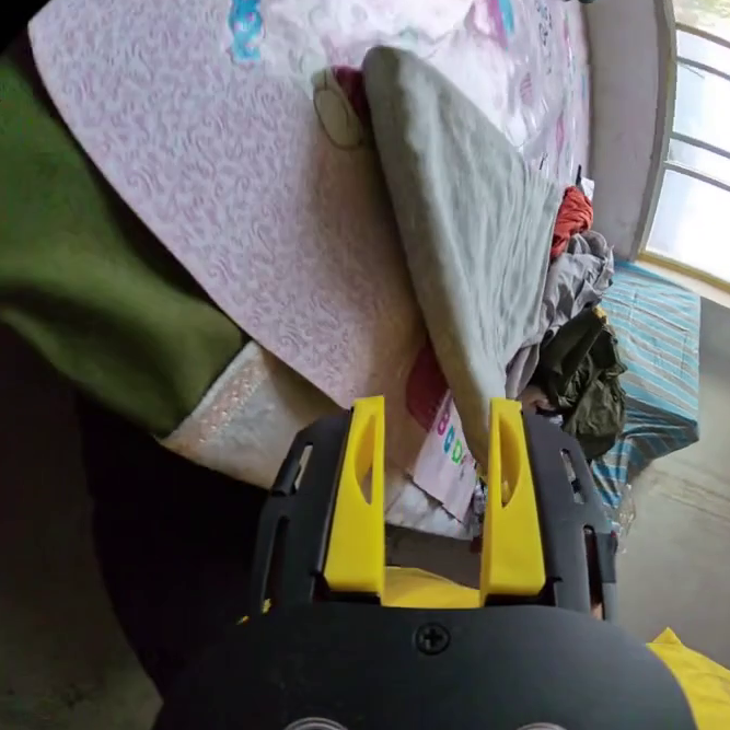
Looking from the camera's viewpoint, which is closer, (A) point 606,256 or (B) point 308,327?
(B) point 308,327

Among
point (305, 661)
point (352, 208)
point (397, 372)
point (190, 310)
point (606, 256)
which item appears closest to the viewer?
point (305, 661)

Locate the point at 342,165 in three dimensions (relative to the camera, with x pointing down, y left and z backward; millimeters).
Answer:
(-147, 22, -207)

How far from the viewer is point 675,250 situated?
1.735m

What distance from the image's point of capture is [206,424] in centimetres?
18.2

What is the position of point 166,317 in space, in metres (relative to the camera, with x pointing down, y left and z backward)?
(-0.028, 0.106, -0.150)

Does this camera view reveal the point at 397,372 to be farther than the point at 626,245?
No

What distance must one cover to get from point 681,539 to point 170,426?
3.130m

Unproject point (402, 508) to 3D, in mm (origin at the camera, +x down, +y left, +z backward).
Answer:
(243, -58, -486)

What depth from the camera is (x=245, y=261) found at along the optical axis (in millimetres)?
176

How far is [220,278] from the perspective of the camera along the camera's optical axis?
0.547 feet

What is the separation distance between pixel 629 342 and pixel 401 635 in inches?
96.53

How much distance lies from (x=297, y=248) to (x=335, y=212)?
4.3 cm

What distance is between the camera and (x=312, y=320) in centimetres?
21.9

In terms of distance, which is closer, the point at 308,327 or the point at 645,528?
the point at 308,327

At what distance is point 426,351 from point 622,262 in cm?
285.4

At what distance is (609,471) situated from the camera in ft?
4.593

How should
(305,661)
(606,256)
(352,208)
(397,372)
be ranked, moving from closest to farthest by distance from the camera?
1. (305,661)
2. (352,208)
3. (397,372)
4. (606,256)

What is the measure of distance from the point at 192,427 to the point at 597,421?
1.491m

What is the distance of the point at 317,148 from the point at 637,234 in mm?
2915

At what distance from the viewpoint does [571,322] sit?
87.3cm

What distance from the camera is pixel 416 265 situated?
0.280 meters

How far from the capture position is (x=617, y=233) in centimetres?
190.8
